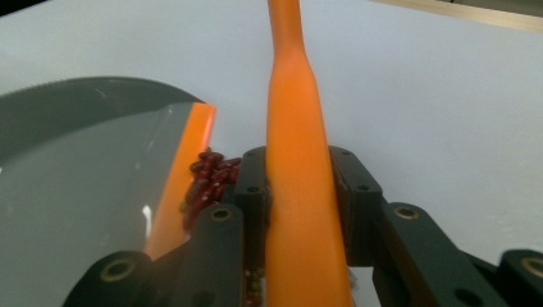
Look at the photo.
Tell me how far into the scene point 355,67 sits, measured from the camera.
247 mm

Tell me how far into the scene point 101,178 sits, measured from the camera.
178 mm

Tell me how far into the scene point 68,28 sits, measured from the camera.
322 mm

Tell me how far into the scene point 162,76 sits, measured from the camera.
250 mm

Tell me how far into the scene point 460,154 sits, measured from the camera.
177 mm

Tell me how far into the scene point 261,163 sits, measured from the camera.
97 mm

